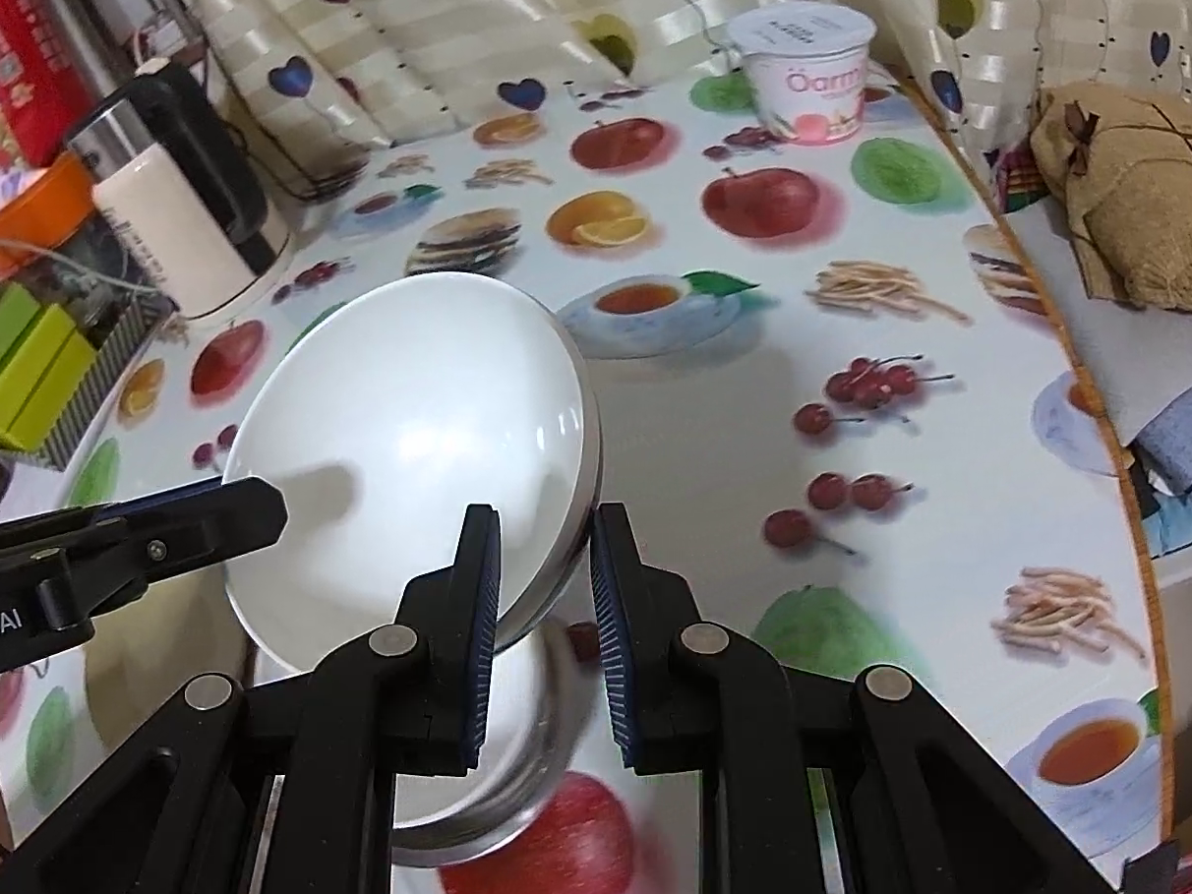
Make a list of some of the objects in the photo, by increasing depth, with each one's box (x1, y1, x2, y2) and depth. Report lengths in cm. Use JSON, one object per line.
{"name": "white yogurt cup", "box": [727, 1, 876, 145], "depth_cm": 35.2}
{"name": "green box", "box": [8, 332, 96, 452], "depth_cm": 50.5}
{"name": "gray plastic basket", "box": [9, 298, 172, 470], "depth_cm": 57.3}

